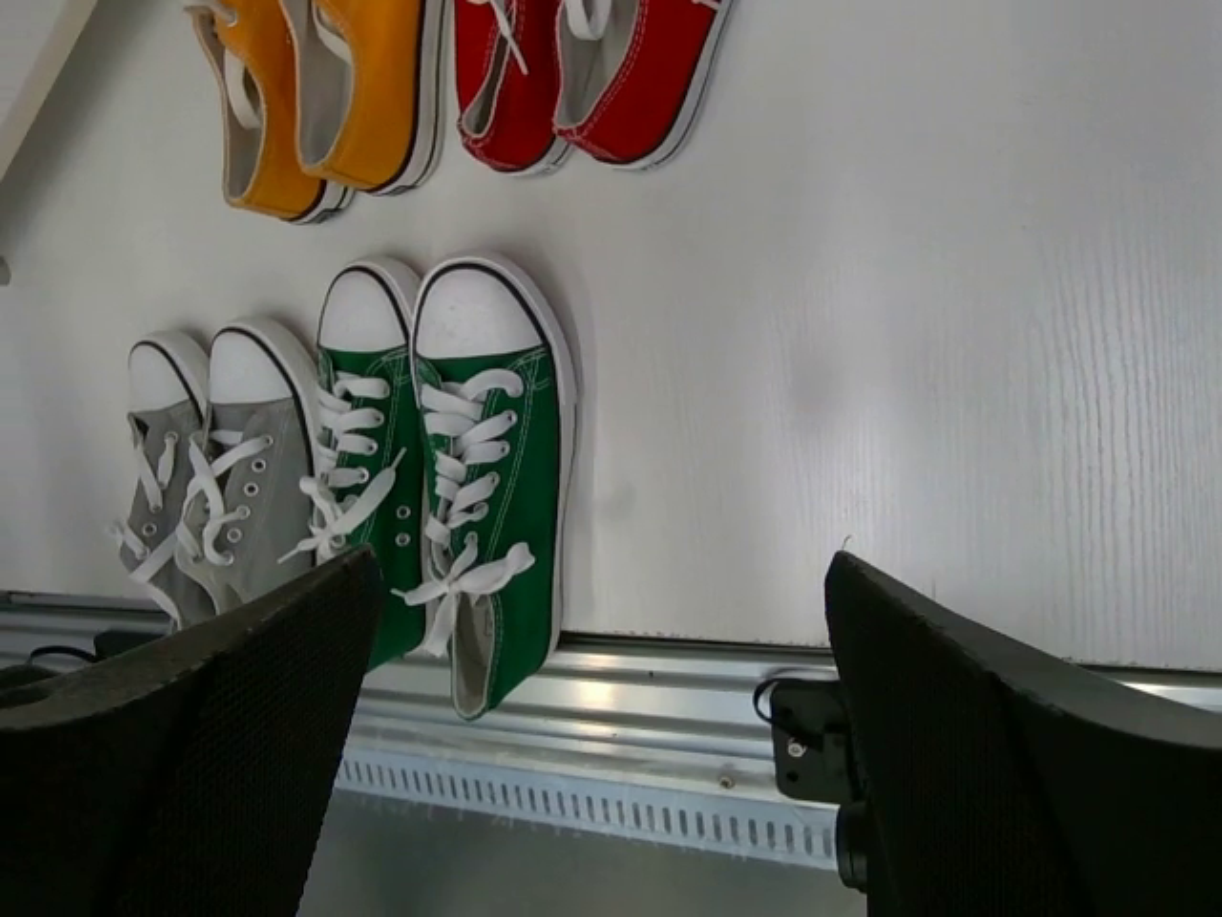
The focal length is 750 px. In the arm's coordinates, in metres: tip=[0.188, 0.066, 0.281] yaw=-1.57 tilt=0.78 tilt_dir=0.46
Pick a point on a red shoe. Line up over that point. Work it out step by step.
Red shoe: at (634, 56)
Where the gripper would land: (816, 403)
Error right in the image: about -0.079 m
Error up in the image: about 0.161 m
Image right, in the arm's axes = (cos(yaw), sin(yaw)) = (cos(-1.57), sin(-1.57)) = (0.001, -1.000)
Image up, in the arm's axes = (-sin(yaw), cos(yaw)) = (1.000, 0.001)
Move = error right * image right + error up * image up = -0.079 * (0.001, -1.000) + 0.161 * (1.000, 0.001) = (0.161, 0.079) m
New position = tip + move = (0.188, 0.066) + (0.161, 0.079) = (0.349, 0.145) m
Distance to move = sqrt(0.161^2 + 0.079^2) = 0.179 m
Already lined up (within 0.02 m)? 0.179 >= 0.02, so no
